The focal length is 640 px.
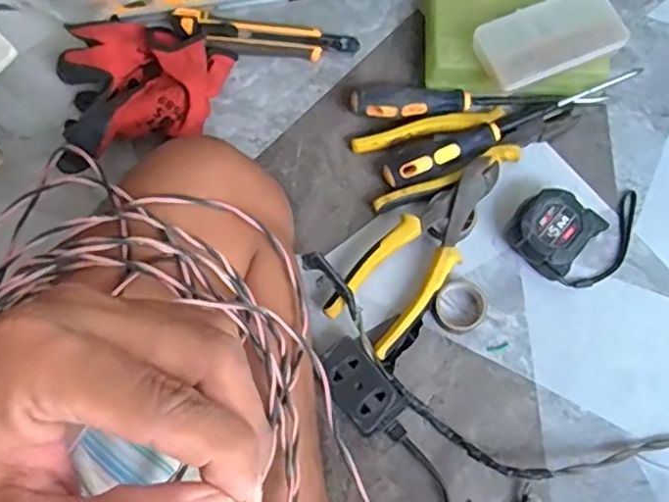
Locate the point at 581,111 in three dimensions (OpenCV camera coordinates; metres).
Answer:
(0.235, -0.133, 0.604)

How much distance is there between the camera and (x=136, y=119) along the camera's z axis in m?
0.564

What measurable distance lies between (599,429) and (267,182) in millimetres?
341

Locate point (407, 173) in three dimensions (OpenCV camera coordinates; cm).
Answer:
(6.6, -7.0, 57.3)

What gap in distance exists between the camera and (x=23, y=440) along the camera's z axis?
0.169 m

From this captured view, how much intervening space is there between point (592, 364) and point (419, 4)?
38.8cm

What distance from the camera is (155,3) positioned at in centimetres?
63.6

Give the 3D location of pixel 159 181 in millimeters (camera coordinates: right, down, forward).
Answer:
(-122, -48, 451)

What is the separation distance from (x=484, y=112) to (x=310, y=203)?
0.609ft

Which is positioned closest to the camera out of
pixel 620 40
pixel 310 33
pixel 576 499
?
pixel 576 499

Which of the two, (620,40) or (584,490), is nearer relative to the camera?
(584,490)

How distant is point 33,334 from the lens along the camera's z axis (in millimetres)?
165

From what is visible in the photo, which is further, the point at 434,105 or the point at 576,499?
the point at 434,105

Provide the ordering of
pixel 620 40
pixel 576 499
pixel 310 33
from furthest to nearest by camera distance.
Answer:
pixel 310 33 > pixel 620 40 > pixel 576 499

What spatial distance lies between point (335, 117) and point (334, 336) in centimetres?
21.2

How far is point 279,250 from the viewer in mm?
464

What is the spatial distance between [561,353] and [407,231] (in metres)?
0.169

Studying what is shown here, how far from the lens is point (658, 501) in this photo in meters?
0.510

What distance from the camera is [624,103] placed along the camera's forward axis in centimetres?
61.4

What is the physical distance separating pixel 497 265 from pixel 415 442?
17.3cm

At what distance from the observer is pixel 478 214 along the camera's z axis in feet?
1.918

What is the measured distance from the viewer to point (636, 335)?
0.554m

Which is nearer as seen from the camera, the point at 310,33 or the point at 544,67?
the point at 544,67
